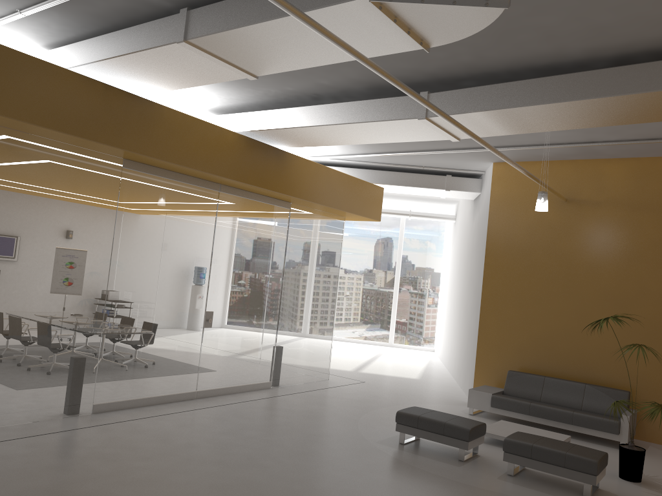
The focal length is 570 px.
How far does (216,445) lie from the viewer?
650cm

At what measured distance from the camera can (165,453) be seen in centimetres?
603

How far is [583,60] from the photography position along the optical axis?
231 inches

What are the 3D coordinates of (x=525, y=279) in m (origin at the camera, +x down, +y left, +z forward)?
(0.57, -3.47, 10.22)

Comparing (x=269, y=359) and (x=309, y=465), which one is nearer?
(x=309, y=465)

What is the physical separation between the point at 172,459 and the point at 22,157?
12.1 ft

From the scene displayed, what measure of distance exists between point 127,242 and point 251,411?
9.71ft

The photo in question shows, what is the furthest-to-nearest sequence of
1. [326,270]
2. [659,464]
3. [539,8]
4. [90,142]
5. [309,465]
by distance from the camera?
[326,270]
[659,464]
[90,142]
[309,465]
[539,8]

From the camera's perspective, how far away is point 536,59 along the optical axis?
5.96 m

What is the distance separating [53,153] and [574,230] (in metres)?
8.09

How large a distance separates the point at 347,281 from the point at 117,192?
1221 centimetres

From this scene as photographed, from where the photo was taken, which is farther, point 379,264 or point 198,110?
point 379,264

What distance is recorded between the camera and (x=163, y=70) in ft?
20.8

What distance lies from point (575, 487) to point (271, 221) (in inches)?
235

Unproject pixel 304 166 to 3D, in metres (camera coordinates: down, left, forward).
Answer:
(-1.38, 0.44, 9.67)

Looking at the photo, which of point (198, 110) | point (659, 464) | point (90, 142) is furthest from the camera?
point (198, 110)

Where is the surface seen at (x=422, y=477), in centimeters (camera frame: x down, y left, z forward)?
(245, -98, 612)

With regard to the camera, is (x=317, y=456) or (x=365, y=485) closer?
(x=365, y=485)

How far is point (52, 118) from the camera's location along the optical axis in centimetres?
614

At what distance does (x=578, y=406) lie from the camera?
9.03m

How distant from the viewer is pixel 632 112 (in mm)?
6007

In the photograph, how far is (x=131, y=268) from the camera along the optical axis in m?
7.62

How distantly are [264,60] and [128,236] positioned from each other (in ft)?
10.6
